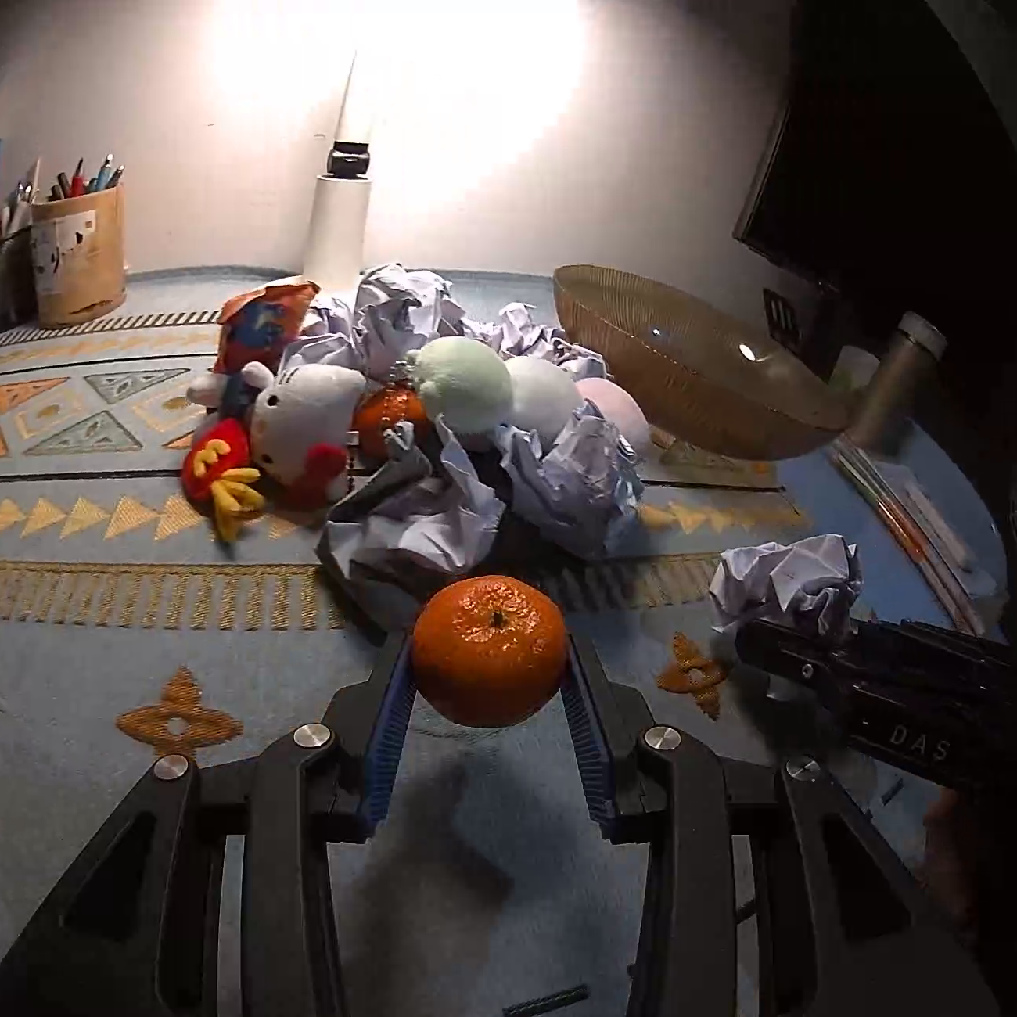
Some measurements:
### In a horizontally flipped copy of this photo, which side of the Hello Kitty plush would the mandarin orange at (487, 649) be on: right or left?
left

### Which way must the camera pan, left or right, for the Hello Kitty plush to leave the frame without ever passing the middle?
right

### Pulled directly away from the camera, would the mandarin orange at (487, 649) lead the way ahead of the Hello Kitty plush?
no

### If a lamp at the camera lit two equally pale objects, which would get more light, the mandarin orange at (487, 649) or the Hello Kitty plush?
the mandarin orange

